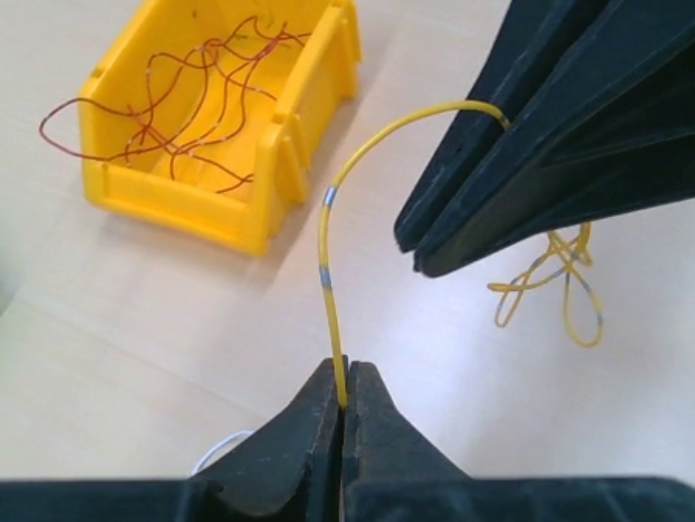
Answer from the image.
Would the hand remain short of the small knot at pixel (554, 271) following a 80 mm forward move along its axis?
Yes.

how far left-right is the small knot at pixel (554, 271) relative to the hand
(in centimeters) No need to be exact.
11 cm to the right.

